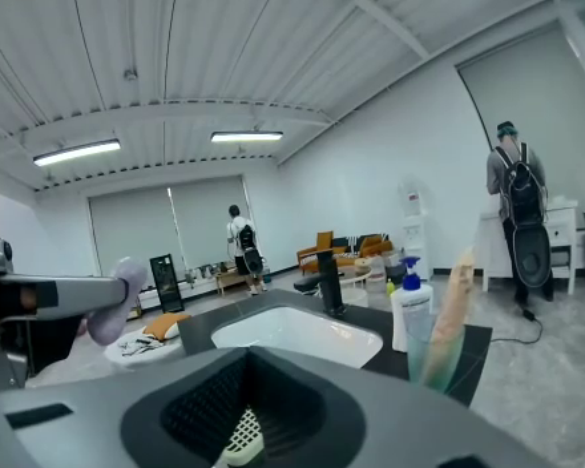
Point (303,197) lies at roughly 167 in from the camera.
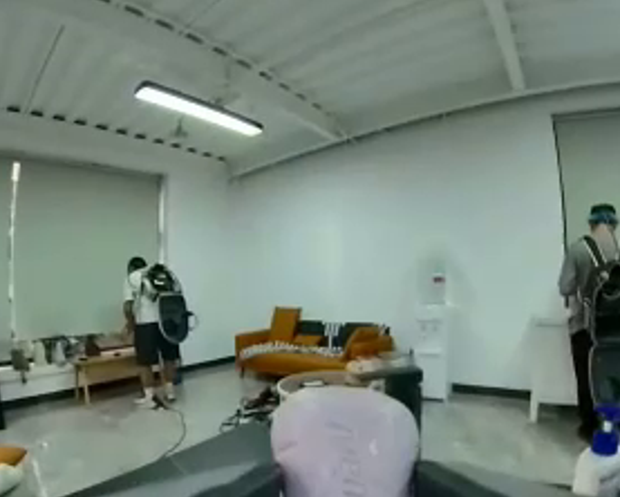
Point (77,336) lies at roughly 118 in from the camera.
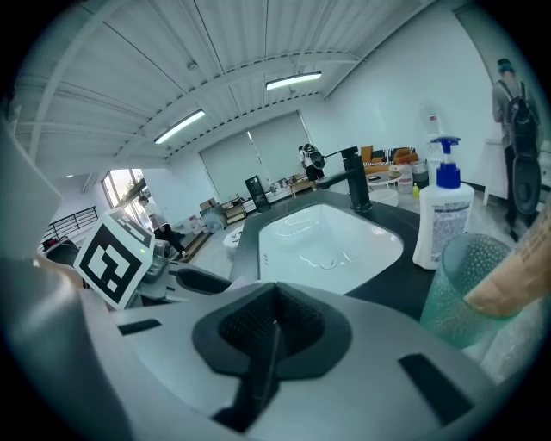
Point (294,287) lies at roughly 4 in from the camera.
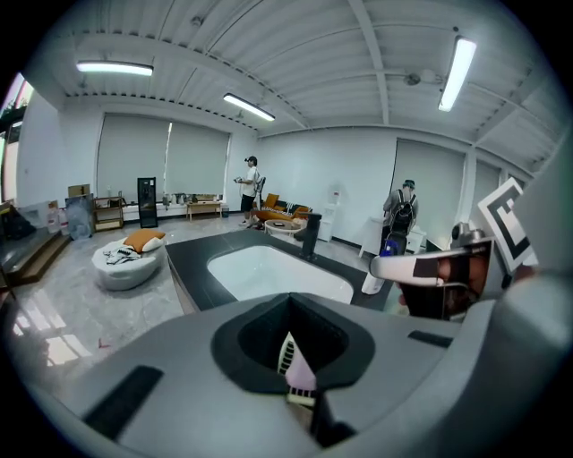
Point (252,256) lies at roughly 21 in from the camera.
